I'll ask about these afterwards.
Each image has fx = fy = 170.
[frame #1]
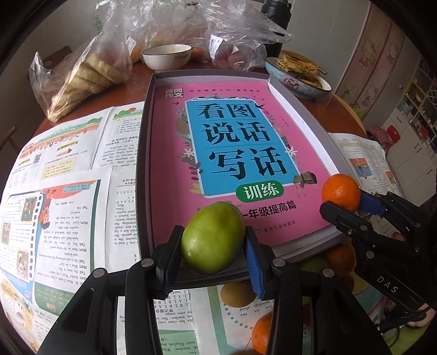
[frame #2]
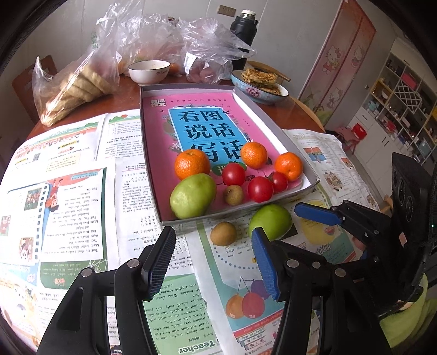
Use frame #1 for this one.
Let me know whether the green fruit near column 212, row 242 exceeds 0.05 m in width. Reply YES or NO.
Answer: NO
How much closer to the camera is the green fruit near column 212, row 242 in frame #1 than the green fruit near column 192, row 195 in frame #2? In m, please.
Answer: 0.057 m
